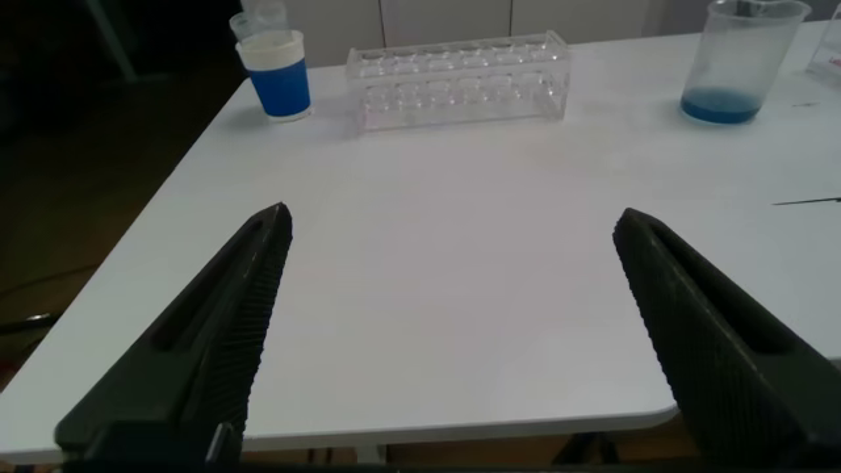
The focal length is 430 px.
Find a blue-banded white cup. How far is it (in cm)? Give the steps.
Pixel: (270, 51)
Edges: (268, 32), (278, 119)
Size in the image = sqrt((278 - 268)**2 + (119 - 32)**2) = 88 px
Physical size ~ 10.0 cm
Depth = focal length * physical size / size in the image = 430 * 10.0 / 88 = 48.9 cm
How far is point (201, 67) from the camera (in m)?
3.08
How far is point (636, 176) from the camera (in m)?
0.38
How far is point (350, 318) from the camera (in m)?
0.29
